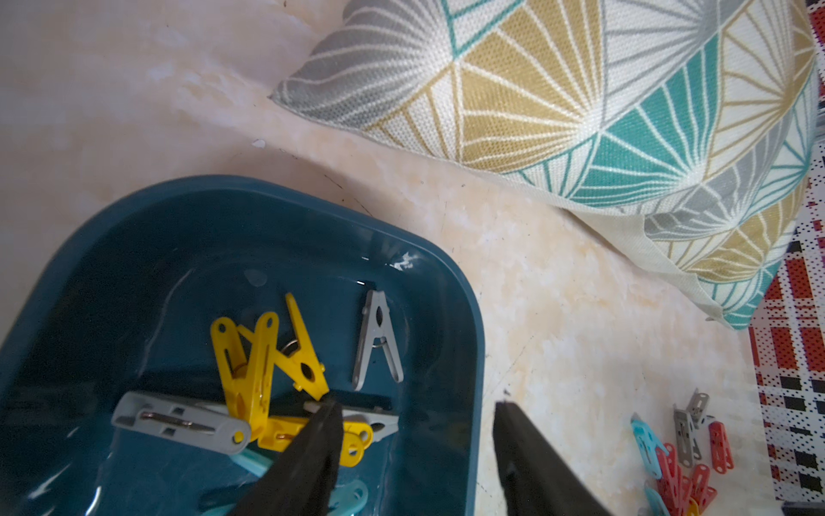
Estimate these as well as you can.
How far does the yellow pins at pixel <263, 357> sit from the gripper fingertips in centimeters? Answer in JSON.

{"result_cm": 8.9}

